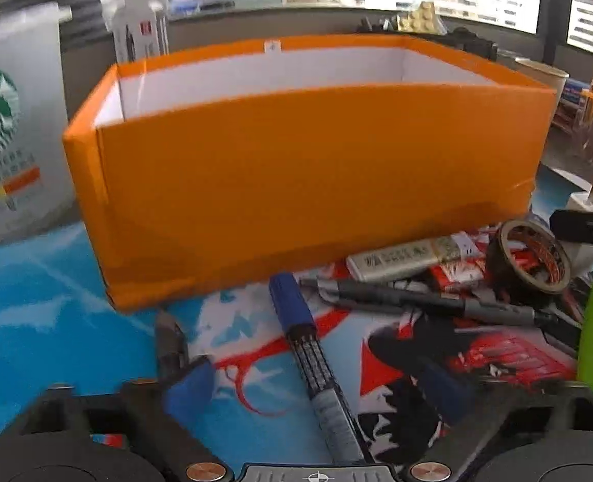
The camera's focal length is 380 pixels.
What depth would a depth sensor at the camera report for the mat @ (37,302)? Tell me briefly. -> About 7.9 inches from the camera.
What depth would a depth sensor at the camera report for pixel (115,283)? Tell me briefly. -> About 7.1 inches from the camera.
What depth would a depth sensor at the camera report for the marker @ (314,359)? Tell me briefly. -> About 6.1 inches from the camera.
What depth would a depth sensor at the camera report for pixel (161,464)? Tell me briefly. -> About 2.5 inches from the camera.
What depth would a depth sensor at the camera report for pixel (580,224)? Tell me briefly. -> About 6.6 inches from the camera.
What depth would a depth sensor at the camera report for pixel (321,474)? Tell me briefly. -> About 2.3 inches from the camera.
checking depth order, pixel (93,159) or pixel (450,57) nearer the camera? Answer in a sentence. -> The closer one is pixel (93,159).
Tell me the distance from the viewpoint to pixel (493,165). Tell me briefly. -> Around 8.4 inches.
